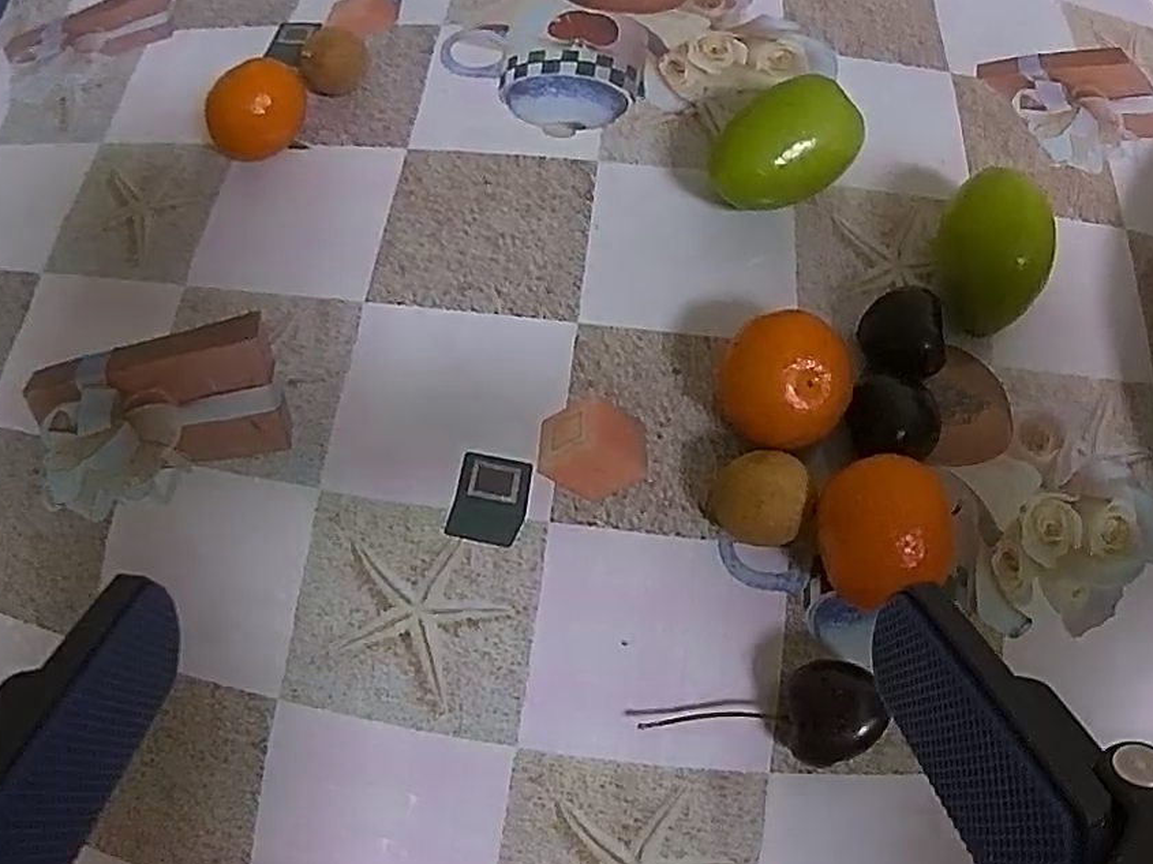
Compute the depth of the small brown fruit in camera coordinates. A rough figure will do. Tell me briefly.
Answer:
The depth at the small brown fruit is 0.21m.
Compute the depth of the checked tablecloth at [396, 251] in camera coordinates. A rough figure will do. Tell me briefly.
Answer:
The depth at the checked tablecloth is 0.27m.
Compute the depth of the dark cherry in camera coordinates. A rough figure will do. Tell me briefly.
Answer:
The depth at the dark cherry is 0.18m.
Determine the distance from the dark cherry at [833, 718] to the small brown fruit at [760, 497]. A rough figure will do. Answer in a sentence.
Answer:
The segment joining the dark cherry and the small brown fruit has a length of 0.06m.
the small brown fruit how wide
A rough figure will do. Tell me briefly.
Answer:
Measured across, the small brown fruit comes to 0.03m.
